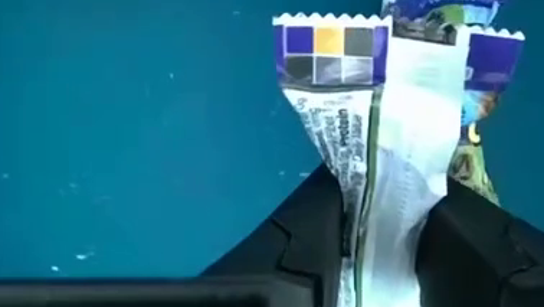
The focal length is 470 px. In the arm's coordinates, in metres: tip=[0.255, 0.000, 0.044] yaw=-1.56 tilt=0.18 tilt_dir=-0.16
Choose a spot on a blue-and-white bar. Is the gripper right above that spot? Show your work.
Blue-and-white bar: pixel (402, 137)
Where the gripper would land: (369, 172)
Offset right in the image ≈ 0.003 m
Offset up in the image ≈ 0.015 m
Image right, in the arm's axes = (cos(yaw), sin(yaw)) = (cos(-1.56), sin(-1.56)) = (0.011, -1.000)
Image up, in the arm's axes = (-sin(yaw), cos(yaw)) = (1.000, 0.011)
Move = offset right * image right + offset up * image up = 0.003 * (0.011, -1.000) + 0.015 * (1.000, 0.011) = (0.015, -0.003) m
New position = tip + move = (0.255, 0.000) + (0.015, -0.003) = (0.270, -0.003) m
Length of the move = sqrt(0.015^2 + (-0.003)^2) = 0.015 m
Lined up (within 0.02 m)? 0.015 < 0.02, so yes
